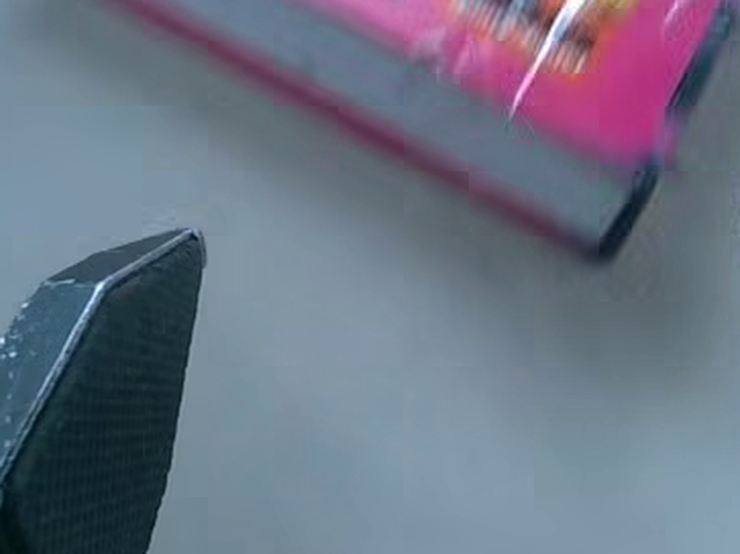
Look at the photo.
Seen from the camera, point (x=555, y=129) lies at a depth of 146 mm.
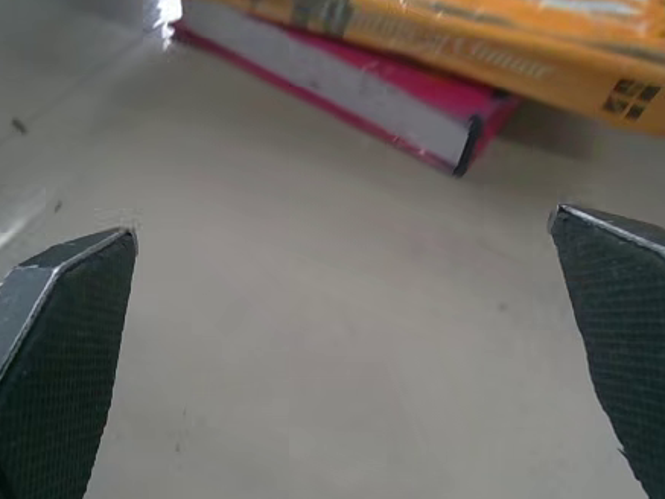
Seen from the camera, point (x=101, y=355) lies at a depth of 85 mm.
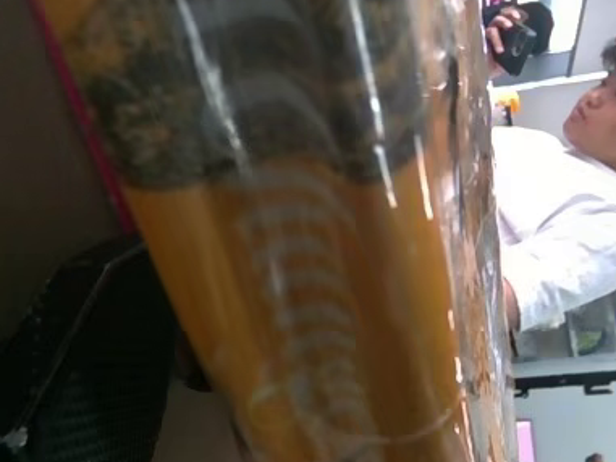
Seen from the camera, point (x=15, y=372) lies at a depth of 63 mm.
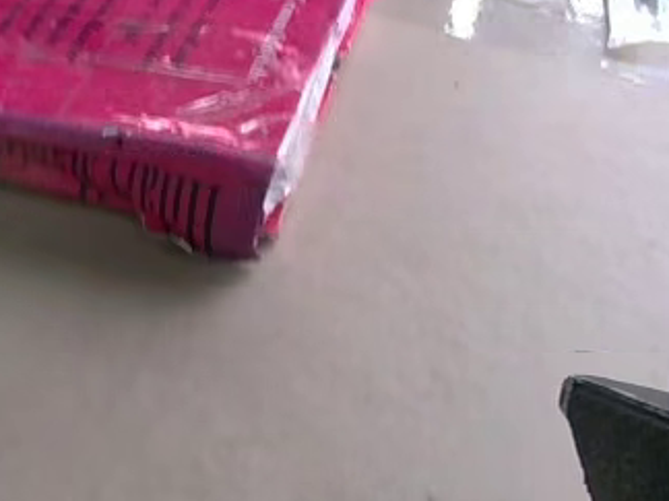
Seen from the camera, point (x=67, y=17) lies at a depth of 194 mm.
